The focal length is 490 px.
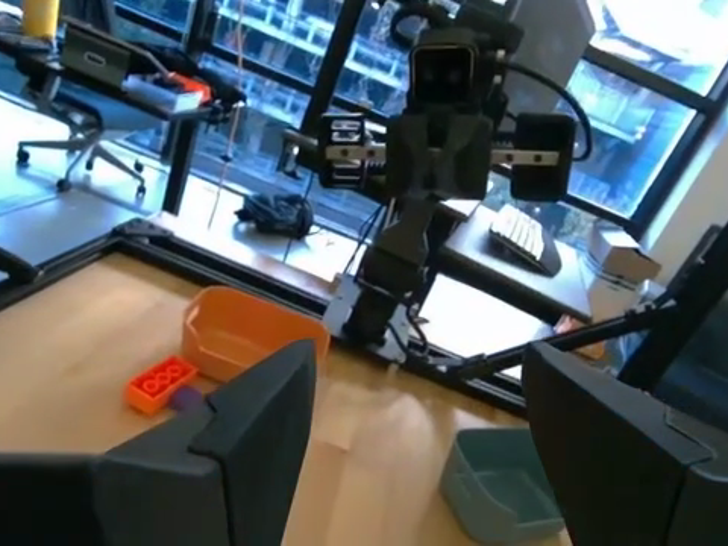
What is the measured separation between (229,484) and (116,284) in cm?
63.9

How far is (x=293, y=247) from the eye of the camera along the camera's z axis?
3.058 meters

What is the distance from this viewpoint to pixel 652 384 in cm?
65.1

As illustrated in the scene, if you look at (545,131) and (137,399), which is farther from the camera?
(137,399)

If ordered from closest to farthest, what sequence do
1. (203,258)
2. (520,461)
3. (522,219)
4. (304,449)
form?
(304,449), (520,461), (203,258), (522,219)

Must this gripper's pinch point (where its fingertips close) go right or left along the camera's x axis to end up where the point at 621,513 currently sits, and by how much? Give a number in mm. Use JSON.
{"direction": "right", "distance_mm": 24}

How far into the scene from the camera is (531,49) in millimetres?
978

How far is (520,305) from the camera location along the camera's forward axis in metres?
1.034

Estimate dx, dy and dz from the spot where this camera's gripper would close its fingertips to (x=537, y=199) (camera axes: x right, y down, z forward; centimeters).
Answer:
(12.2, -7.7, 26.7)

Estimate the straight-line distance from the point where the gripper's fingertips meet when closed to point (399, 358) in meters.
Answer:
0.584

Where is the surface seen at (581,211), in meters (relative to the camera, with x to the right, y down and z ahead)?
(1.541, -0.434, 3.426)

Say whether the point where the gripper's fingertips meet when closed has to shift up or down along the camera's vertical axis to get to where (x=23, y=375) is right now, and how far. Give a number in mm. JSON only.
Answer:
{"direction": "down", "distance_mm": 74}

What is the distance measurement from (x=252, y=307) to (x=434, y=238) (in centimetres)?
56.6

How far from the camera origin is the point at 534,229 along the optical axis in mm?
1432

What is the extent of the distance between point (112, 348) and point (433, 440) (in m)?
0.374

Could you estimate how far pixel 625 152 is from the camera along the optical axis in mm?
3260

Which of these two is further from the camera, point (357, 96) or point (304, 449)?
point (357, 96)

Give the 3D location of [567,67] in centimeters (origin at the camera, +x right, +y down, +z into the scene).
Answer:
(52.0, -52.4, 123.4)

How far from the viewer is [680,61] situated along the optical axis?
299.8 cm

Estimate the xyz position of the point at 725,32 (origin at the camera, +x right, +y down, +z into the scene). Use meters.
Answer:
(2.198, -1.461, 2.905)

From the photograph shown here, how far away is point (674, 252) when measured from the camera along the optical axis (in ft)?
9.679

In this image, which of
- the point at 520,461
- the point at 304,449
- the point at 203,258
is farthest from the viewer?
the point at 203,258

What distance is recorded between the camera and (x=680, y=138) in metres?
3.162

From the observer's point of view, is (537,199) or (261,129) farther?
(261,129)

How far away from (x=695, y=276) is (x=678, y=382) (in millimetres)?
1623

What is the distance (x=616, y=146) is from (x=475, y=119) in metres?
3.390

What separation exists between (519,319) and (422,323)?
343 millimetres
